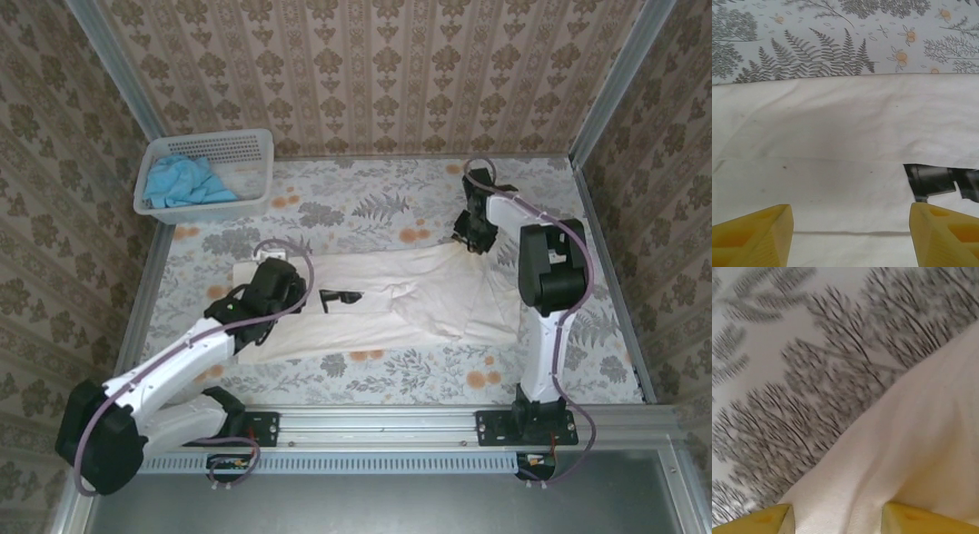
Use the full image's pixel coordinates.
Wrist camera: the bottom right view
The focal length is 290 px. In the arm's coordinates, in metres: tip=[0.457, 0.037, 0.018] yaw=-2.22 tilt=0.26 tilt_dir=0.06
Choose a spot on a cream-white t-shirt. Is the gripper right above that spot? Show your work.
Cream-white t-shirt: at (965, 422)
Going straight down, the gripper lands at: (839, 510)
Gap right in the picture ≈ 0.037 m
Gap up in the picture ≈ 0.032 m
Picture right, in the arm's axes = (cos(yaw), sin(yaw)) = (cos(-2.22), sin(-2.22)) = (-0.605, -0.797)
Picture up, in the arm's axes = (-sin(yaw), cos(yaw)) = (0.797, -0.605)
Move = gap right × picture right + gap up × picture up = 0.037 × (-0.605, -0.797) + 0.032 × (0.797, -0.605) = (0.003, -0.049) m
Target = tip + move = (0.457, 0.037) + (0.003, -0.049) = (0.460, -0.012) m
Length of the move = √(0.003² + (-0.049)²) = 0.049 m
Lined up (within 0.02 m)? 0.049 ≥ 0.02, so no
